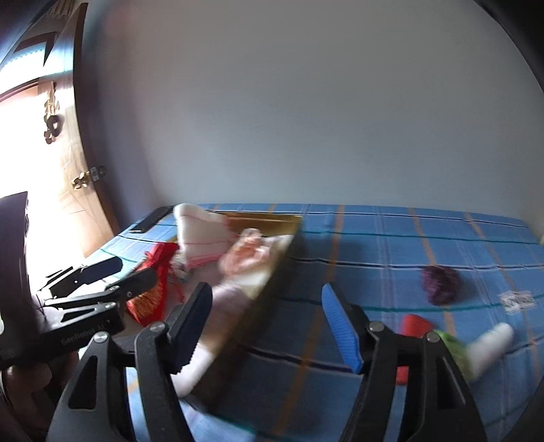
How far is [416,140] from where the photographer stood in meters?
0.321

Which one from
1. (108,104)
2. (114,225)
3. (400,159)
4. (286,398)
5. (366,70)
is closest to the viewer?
(286,398)

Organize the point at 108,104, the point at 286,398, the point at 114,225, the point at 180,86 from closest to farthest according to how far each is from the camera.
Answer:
the point at 286,398 < the point at 180,86 < the point at 108,104 < the point at 114,225

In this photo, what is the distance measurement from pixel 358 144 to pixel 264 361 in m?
0.410

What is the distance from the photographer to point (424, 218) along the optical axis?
0.350 meters

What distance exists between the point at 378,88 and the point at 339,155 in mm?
173

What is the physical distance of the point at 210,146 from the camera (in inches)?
18.72

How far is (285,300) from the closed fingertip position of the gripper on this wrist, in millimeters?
130

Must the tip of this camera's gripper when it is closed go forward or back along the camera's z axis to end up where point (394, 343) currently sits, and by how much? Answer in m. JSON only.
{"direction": "back", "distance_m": 0.070}

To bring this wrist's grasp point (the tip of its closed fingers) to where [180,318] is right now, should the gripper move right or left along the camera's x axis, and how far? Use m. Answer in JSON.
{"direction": "left", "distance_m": 0.037}

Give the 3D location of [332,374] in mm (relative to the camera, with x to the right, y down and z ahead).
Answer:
(63, 135, 159)

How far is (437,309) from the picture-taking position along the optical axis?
0.179 m

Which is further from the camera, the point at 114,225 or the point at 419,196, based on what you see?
the point at 114,225

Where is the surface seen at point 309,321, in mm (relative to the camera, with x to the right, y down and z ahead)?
(49, 100, 217)

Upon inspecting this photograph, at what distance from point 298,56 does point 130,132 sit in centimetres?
55.0

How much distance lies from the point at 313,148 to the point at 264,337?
0.367 metres

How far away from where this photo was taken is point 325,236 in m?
0.355

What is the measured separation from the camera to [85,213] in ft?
2.369

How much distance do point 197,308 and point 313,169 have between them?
0.407 meters

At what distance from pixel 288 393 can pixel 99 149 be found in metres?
0.966

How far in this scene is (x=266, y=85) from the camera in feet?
1.192

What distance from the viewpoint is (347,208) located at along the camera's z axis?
0.434 meters

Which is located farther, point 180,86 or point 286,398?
point 180,86

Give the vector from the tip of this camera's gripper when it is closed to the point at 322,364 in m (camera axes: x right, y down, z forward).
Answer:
(0.055, 0.093, 0.042)

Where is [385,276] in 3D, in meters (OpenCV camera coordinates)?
(0.164, 0.060, 0.250)

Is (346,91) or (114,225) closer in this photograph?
(346,91)

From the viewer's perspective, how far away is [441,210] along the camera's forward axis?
0.365m
